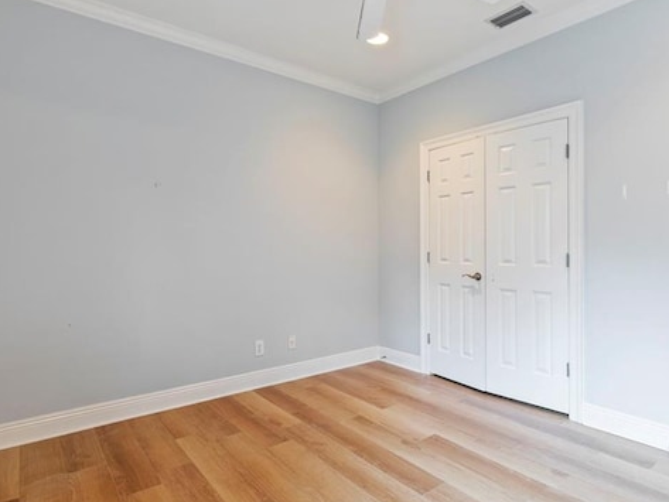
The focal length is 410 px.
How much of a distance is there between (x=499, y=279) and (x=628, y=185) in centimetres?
108

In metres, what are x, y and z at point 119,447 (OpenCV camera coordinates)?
(-1.28, 1.18, 2.53)

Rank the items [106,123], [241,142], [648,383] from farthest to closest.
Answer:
[241,142]
[106,123]
[648,383]

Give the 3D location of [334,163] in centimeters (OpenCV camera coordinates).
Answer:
(1, -85, 400)

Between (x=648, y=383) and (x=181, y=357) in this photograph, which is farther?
(x=181, y=357)

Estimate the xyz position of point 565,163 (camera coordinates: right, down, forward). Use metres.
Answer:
(1.59, -0.60, 2.75)

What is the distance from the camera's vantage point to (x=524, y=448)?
7.76 feet

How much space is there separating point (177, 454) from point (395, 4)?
10.2 feet

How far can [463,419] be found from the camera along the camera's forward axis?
2.81 metres

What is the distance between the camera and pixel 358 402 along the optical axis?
315cm

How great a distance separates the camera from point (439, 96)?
367 cm

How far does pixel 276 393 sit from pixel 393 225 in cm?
196

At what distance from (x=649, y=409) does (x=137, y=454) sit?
3033mm

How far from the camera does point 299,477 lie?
2159mm

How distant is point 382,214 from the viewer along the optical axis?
14.1ft

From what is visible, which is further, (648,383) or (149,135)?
(149,135)

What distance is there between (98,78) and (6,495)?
8.07 ft

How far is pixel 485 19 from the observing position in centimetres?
281

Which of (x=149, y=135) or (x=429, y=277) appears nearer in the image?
(x=149, y=135)

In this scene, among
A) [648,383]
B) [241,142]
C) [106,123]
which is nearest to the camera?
[648,383]

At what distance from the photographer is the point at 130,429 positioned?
277 centimetres

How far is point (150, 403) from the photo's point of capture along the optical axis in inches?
119

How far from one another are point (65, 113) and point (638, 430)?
408 cm
